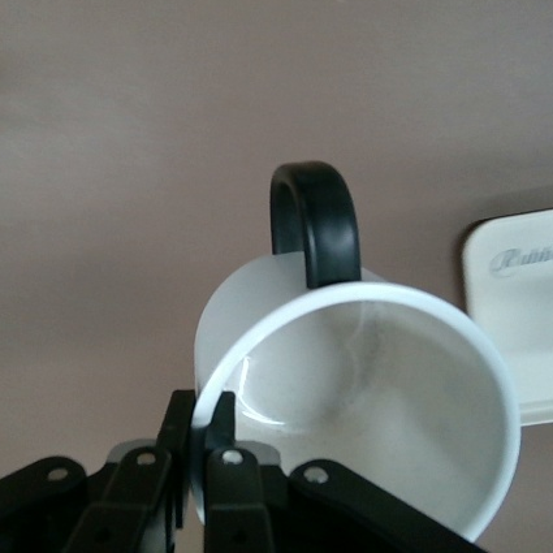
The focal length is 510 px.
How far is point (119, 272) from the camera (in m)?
0.519
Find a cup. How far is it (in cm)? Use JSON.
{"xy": [349, 367], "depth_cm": 21.2}
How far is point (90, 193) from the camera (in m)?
0.504
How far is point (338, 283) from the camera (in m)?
0.138
